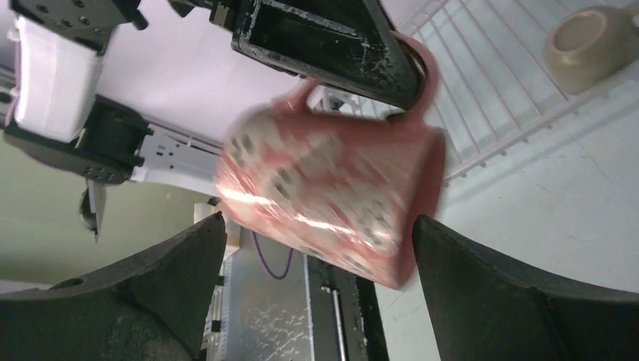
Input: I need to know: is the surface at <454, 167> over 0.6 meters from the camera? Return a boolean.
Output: false
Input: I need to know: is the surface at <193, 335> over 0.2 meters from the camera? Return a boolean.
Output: false
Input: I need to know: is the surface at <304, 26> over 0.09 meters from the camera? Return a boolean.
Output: true
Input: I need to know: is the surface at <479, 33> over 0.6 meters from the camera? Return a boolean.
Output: false
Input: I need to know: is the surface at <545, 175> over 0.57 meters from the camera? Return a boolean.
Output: false
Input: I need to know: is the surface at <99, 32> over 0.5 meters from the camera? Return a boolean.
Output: false
